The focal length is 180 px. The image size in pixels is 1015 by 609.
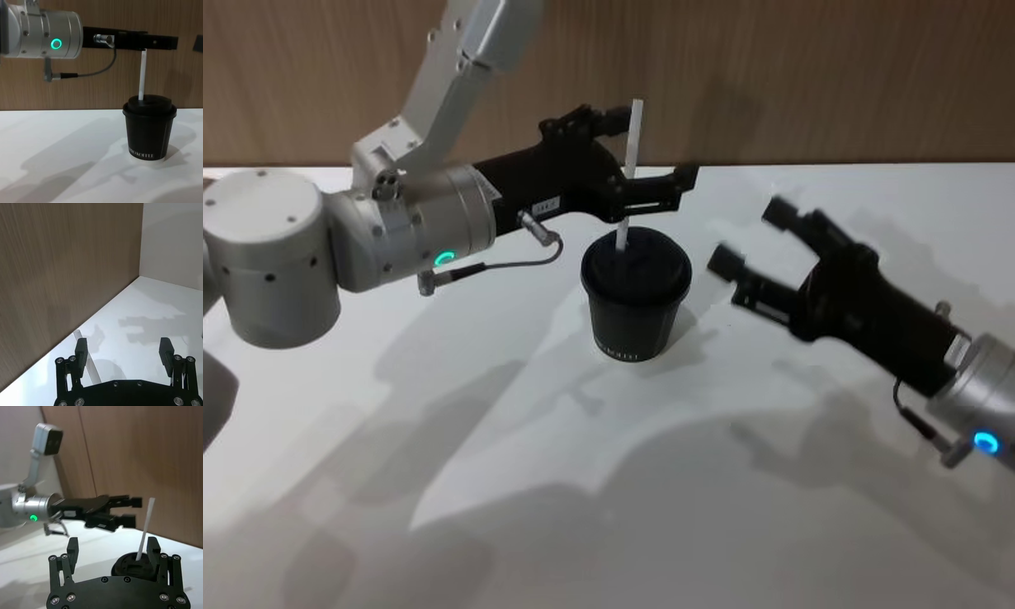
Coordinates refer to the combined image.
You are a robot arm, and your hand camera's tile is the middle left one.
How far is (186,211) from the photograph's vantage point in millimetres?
546

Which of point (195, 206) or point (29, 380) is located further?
point (195, 206)

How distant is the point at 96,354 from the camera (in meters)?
0.422

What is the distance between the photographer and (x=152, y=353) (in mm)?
411

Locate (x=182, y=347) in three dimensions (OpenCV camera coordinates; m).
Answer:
(0.201, 0.106, 0.420)

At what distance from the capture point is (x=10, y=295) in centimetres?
31.9

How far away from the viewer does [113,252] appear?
545 millimetres

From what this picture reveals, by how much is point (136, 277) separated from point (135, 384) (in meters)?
0.667

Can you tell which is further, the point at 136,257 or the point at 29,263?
the point at 136,257

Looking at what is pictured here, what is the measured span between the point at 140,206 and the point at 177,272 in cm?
27.2

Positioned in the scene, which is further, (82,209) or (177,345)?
(177,345)

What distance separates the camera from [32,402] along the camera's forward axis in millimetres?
337

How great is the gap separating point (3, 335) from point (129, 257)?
0.479m

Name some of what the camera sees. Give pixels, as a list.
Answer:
- straw [92, 371]

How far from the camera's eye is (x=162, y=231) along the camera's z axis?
0.624m

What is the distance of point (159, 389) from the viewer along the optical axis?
12.2 cm

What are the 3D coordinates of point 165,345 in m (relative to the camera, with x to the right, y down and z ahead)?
(0.061, 0.039, 0.164)

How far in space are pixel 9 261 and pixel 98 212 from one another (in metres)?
0.252
